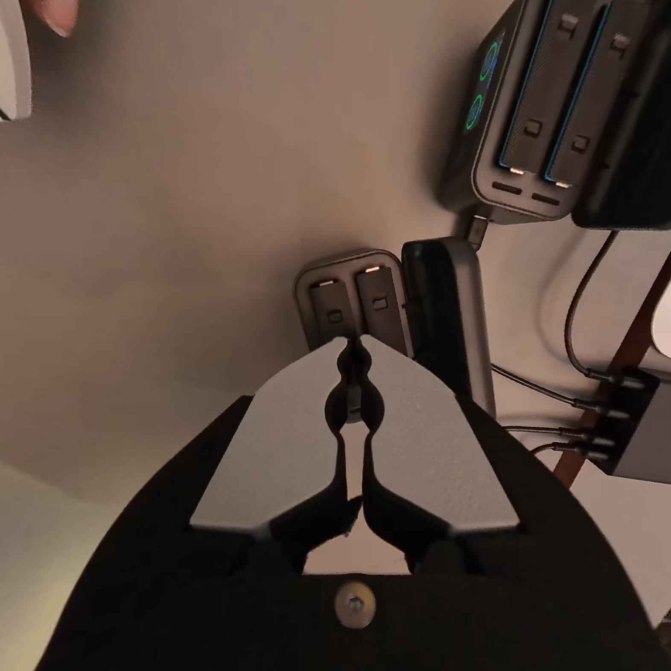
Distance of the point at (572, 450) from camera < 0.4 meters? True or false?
True

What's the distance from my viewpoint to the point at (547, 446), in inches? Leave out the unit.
8.4

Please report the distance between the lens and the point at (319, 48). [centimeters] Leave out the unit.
17.0

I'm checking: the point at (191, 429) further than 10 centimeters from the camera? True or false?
True

